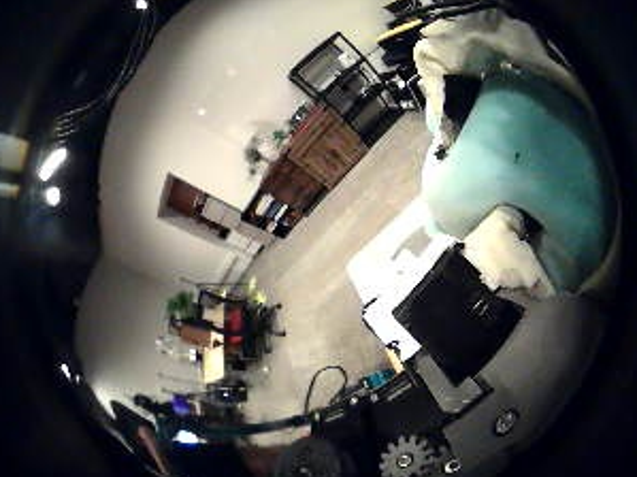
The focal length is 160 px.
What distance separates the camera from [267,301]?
7.991 ft

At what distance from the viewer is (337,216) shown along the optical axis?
78.84 inches

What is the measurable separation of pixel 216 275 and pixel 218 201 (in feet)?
6.866

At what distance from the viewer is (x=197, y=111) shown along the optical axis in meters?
1.405

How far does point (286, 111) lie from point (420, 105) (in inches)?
69.29

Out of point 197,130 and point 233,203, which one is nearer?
point 197,130

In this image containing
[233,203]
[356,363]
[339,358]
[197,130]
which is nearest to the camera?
[356,363]

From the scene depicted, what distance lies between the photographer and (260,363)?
191.8cm

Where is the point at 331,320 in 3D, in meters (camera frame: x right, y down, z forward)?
(0.116, 0.775, 1.436)

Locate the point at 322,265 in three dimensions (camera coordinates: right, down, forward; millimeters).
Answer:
(48, 305, 1840)

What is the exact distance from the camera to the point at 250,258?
138.92 inches

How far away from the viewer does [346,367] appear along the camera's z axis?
3.653ft

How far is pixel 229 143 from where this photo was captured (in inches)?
71.98

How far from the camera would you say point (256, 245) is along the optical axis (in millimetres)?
3399

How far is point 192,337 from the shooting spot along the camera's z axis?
6.102 ft

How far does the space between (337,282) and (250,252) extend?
255.2cm

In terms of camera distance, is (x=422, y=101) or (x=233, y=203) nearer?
(x=422, y=101)

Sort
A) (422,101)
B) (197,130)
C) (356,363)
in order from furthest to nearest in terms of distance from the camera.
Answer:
(197,130) → (422,101) → (356,363)

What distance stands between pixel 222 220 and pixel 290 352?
2.314m

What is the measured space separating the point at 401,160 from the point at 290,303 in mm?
2152

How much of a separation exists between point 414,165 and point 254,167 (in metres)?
2.058

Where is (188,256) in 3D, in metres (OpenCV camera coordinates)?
(-2.857, 0.427, 2.977)

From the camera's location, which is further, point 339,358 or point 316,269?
point 316,269
